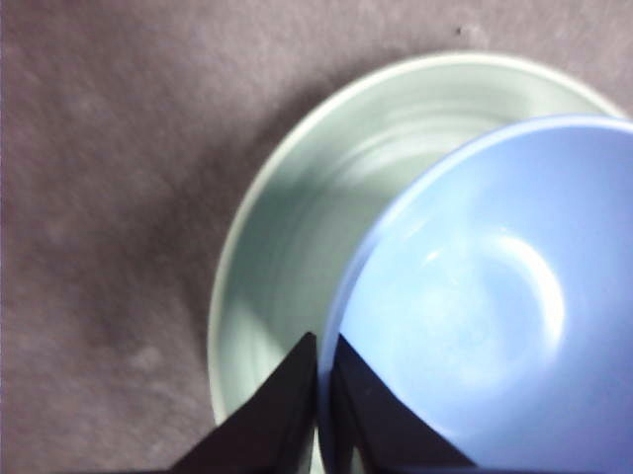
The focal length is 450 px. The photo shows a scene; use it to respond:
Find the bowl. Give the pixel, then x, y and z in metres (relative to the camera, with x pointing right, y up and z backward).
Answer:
[475, 316], at (0.055, -0.029, -0.165)

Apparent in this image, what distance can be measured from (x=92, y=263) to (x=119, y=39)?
0.079 meters

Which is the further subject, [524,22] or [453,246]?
[524,22]

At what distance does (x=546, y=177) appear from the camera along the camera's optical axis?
0.141 meters

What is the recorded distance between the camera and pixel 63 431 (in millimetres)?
147

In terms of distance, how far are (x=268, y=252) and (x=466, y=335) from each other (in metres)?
0.078

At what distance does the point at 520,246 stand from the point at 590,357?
48 millimetres

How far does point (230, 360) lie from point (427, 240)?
0.251 feet

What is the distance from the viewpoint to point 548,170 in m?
0.137

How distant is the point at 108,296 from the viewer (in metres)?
0.153

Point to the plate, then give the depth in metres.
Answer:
(297,247), 0.160 metres

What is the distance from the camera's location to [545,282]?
0.166m

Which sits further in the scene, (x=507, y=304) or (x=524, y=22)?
(x=524, y=22)

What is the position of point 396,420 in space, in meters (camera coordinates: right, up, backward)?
(0.013, -0.032, -0.078)

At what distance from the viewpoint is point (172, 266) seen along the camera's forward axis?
15.9 centimetres

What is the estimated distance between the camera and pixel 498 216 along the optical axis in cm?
15.6

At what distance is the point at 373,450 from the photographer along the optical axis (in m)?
0.070

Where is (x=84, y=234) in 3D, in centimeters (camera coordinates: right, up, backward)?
(-8.1, 0.1, -15.3)
